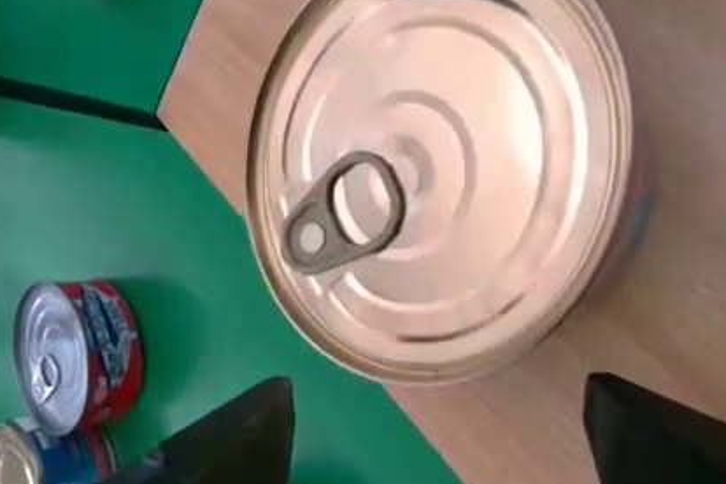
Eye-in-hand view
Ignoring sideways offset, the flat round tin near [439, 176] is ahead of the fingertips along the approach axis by 2.1 centimetres.
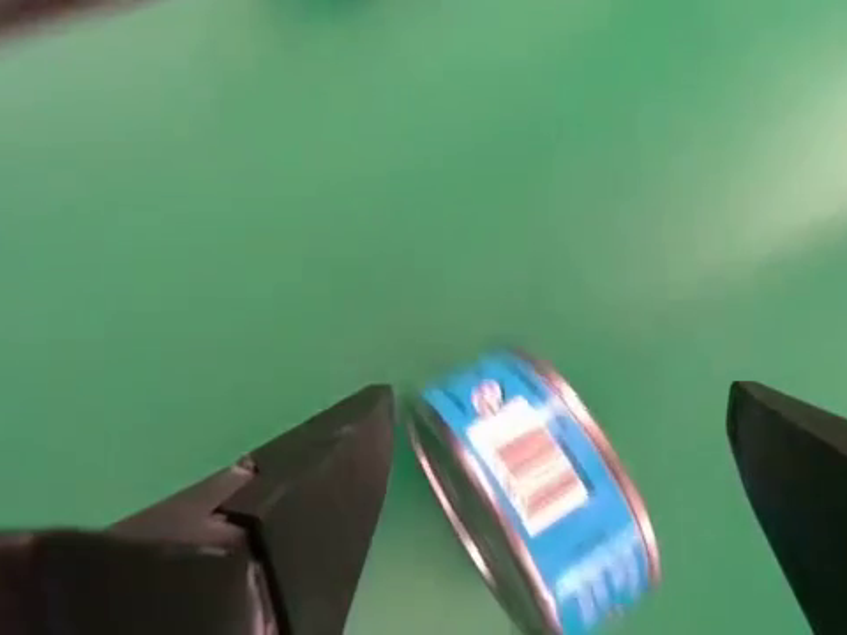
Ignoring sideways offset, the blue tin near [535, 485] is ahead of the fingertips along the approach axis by 1.6 centimetres.
